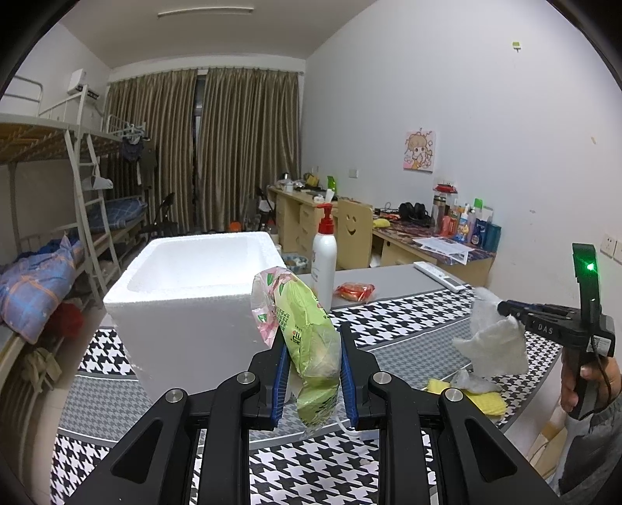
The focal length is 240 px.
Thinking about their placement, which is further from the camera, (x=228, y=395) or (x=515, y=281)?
(x=515, y=281)

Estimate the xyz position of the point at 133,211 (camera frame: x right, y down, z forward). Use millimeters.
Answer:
(-2379, -775, 2438)

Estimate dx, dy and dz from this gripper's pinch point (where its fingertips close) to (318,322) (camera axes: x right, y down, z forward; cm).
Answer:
(0.2, -1.3, -3.2)

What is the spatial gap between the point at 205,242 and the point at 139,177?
10.721ft

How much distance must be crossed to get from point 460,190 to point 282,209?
205.3 centimetres

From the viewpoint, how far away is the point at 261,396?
0.072 metres

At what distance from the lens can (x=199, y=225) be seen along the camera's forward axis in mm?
3504

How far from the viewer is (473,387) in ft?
0.770

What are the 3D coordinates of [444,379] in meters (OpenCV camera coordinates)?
(0.194, 0.162, 0.290)

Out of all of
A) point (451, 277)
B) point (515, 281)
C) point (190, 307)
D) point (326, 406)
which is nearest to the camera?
point (326, 406)

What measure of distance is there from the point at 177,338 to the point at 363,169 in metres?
2.276

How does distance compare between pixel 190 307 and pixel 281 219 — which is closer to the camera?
pixel 190 307

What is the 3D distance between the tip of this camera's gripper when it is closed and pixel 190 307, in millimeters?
103

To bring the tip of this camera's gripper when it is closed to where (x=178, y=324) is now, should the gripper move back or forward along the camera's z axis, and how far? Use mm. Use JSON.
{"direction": "forward", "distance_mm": 39}

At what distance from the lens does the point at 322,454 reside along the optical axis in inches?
7.65

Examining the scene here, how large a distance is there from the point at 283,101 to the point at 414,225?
3220 mm

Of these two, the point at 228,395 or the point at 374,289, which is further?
the point at 374,289

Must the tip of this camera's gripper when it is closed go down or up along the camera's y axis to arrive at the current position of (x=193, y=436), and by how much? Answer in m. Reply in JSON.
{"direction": "down", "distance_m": 0.022}

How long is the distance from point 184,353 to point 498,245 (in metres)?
1.400

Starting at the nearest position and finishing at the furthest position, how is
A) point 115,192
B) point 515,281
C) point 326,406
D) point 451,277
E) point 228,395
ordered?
1. point 228,395
2. point 326,406
3. point 451,277
4. point 515,281
5. point 115,192

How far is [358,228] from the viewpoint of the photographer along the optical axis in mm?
1267

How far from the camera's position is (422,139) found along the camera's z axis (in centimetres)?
138.4

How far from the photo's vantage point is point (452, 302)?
511 mm

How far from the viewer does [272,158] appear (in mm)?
3485

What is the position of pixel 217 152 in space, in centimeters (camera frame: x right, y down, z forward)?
(-143.9, -178.4, 309.9)

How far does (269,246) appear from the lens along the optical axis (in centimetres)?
28.2

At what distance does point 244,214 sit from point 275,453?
3.668 metres
